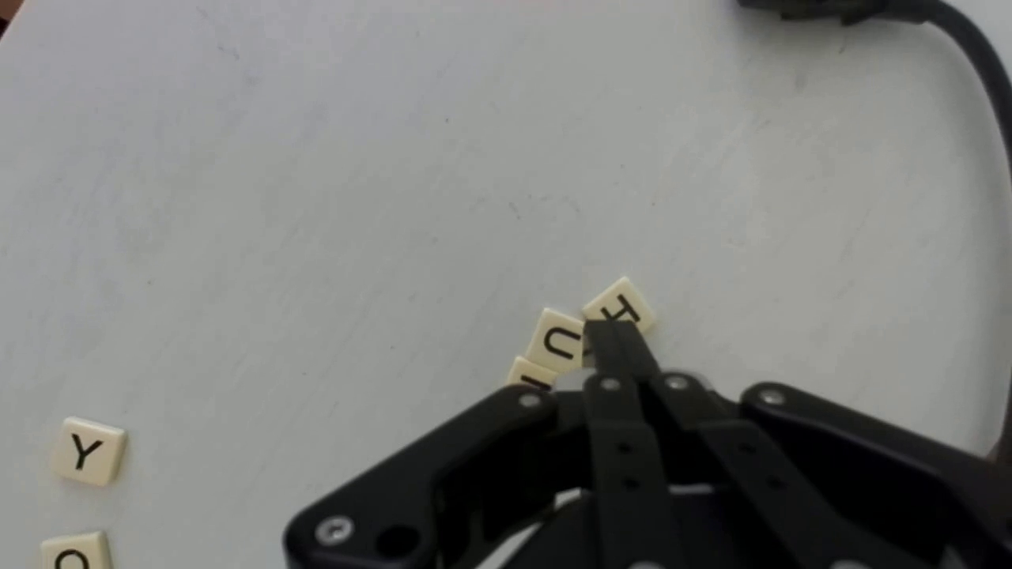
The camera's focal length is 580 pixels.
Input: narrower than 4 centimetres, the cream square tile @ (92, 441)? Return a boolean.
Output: true
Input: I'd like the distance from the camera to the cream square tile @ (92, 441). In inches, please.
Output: I'd estimate 7.4 inches.
